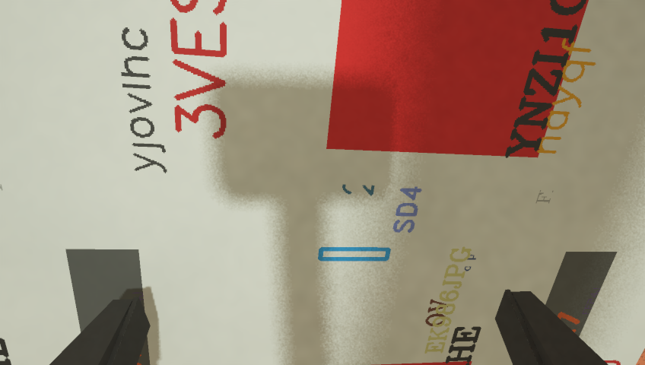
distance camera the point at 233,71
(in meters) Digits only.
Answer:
0.115
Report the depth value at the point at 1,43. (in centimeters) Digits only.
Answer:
10.6
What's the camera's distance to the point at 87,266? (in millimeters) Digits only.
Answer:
135
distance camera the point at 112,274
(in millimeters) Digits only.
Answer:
137
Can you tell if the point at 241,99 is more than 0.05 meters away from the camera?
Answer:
Yep.
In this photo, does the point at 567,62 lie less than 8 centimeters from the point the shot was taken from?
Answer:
Nope.
